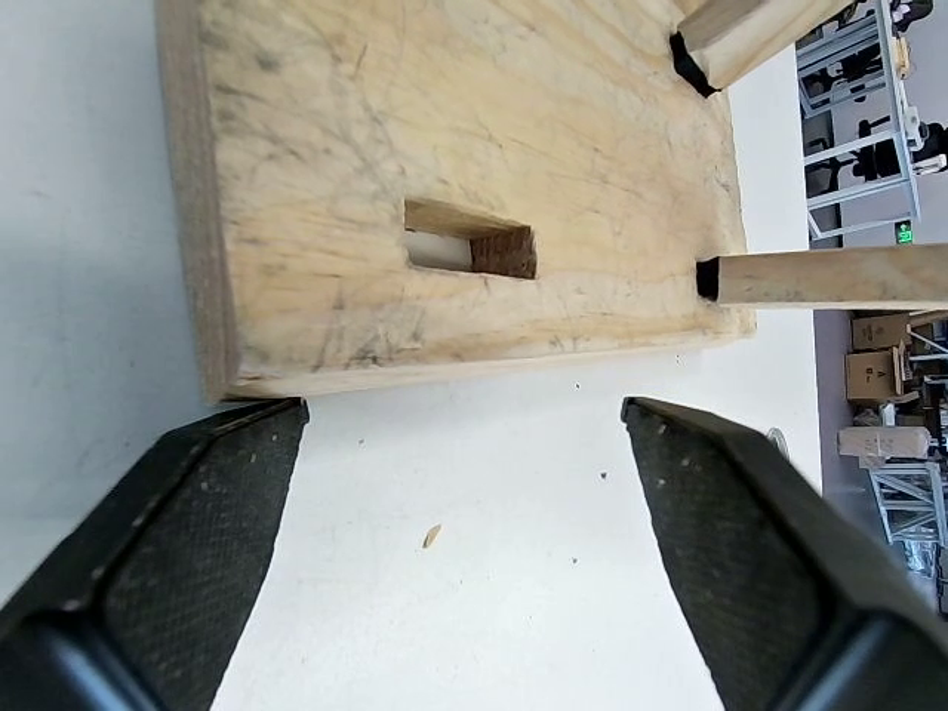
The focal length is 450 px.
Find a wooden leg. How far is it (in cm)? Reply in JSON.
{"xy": [880, 277], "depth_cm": 14.1}
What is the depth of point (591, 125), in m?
0.124
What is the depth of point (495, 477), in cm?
13.2
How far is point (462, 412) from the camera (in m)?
0.125
